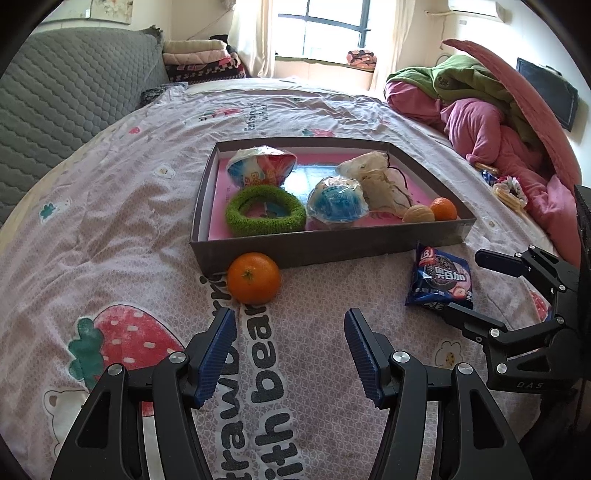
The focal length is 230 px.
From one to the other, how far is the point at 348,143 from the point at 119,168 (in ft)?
1.294

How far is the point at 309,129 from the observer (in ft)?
1.445

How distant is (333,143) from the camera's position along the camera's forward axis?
1.131 feet

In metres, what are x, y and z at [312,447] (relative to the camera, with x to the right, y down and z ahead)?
(0.012, 0.114, 0.097)

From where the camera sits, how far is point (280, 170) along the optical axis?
9.14 inches

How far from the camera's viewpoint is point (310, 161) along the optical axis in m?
0.325

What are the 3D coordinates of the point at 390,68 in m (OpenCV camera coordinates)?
(1.216, -2.272, 1.915)

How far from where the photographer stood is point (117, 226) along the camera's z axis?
0.678 ft

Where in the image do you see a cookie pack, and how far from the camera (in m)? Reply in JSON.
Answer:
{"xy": [440, 279], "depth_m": 0.152}

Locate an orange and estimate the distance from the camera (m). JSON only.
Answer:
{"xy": [253, 277], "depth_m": 0.150}

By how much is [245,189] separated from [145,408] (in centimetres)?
21.0

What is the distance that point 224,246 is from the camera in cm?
16.1

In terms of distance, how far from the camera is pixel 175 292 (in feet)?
0.516

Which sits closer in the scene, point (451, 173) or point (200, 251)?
point (200, 251)

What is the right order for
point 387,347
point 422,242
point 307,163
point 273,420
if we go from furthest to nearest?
point 307,163
point 422,242
point 273,420
point 387,347

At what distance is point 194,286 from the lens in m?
0.165

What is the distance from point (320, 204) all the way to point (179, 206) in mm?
164

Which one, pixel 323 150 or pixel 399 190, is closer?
pixel 399 190

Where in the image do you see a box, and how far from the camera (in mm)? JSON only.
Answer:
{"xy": [325, 247], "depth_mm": 181}

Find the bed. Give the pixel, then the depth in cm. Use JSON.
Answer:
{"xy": [111, 207], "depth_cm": 22.0}

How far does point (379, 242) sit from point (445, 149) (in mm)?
462
